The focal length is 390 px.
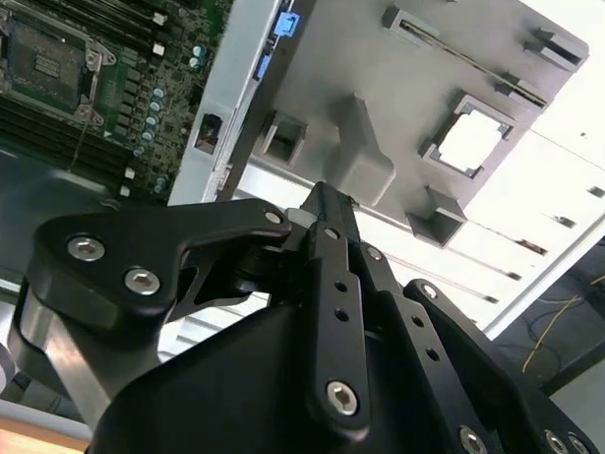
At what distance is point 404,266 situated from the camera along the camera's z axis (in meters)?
0.437

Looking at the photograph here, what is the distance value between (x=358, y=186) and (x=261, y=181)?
0.586 ft

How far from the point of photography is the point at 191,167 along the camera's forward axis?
198mm

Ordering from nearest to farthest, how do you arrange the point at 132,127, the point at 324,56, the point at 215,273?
the point at 215,273, the point at 324,56, the point at 132,127

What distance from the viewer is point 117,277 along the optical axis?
0.228ft

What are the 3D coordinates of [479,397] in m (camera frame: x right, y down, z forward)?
(0.044, 0.042, 0.096)

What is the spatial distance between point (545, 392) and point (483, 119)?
77.18 inches

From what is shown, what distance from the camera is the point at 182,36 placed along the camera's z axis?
302 millimetres

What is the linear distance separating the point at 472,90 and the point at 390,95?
6.9 centimetres

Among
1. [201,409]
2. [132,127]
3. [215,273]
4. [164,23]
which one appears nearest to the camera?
[201,409]

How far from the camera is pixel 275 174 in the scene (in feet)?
1.256

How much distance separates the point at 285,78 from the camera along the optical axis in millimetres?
327

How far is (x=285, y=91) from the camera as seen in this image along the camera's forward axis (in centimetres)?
33.3

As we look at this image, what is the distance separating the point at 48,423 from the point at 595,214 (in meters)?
1.167

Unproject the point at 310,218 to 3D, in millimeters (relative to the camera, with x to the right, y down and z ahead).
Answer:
(3, -3, 137)

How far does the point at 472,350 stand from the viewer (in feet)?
0.325

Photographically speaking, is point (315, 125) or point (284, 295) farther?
point (315, 125)

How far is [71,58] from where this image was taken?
31.2cm

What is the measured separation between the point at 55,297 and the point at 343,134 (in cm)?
25.9

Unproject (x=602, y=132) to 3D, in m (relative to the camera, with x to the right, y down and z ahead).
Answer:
(0.272, -0.086, 0.349)

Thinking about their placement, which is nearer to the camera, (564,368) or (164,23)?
(164,23)

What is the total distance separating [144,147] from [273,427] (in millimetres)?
340

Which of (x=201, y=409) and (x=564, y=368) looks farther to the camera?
(x=564, y=368)
